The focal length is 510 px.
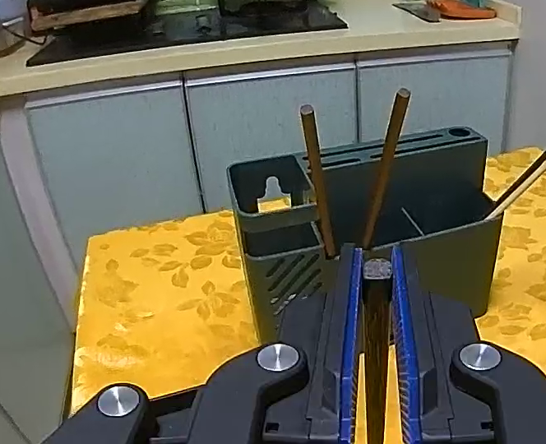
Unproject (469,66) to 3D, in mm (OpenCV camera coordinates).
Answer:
(431, -342, 1026)

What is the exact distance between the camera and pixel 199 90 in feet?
3.288

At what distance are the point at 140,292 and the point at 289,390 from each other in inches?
18.44

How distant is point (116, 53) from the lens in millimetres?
1006

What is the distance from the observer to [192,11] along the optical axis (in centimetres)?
126.1

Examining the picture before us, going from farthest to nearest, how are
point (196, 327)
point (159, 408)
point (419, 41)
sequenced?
1. point (419, 41)
2. point (196, 327)
3. point (159, 408)

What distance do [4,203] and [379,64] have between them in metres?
0.875

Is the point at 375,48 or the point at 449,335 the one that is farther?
the point at 375,48

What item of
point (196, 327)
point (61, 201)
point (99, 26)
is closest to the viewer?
point (196, 327)

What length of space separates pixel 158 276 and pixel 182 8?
103.6 centimetres

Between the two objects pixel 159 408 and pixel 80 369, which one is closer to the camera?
pixel 159 408

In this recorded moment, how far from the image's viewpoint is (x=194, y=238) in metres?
0.599

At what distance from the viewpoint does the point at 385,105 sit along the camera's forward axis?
1.059m

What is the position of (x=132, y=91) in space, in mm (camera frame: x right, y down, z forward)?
(-293, -254, 988)

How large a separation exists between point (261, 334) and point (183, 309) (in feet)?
0.422

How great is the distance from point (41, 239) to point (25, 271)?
0.107m

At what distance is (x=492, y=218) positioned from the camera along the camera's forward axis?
0.376m

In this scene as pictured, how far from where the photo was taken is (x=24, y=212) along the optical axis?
3.658ft

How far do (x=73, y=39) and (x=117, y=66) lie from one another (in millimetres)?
307

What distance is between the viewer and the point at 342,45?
0.980m

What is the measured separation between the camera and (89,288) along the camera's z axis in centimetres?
53.3

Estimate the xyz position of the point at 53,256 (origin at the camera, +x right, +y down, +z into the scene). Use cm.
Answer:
(-55.0, 10.1, 118.8)
